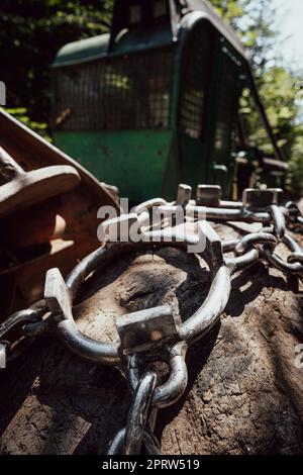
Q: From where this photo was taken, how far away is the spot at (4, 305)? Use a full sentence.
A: Along the camera's viewing axis, the spot at (4, 305) is 2.12 m out.
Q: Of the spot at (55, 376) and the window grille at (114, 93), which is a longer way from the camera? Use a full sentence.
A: For the spot at (55, 376) versus the window grille at (114, 93), the deeper object is the window grille at (114, 93).
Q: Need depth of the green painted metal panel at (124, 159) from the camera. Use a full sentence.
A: Relative to the camera, the green painted metal panel at (124, 159) sits at a depth of 4.73 m.
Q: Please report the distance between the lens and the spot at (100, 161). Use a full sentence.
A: The image puts the spot at (100, 161) at a depth of 5.00 m.
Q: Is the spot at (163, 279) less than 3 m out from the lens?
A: Yes.
